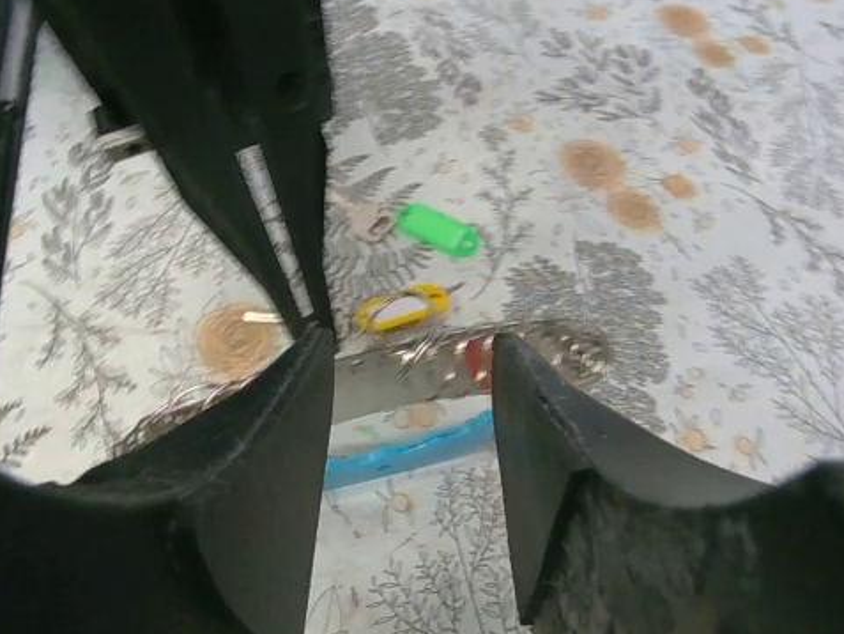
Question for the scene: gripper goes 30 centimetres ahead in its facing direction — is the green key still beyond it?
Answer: nope
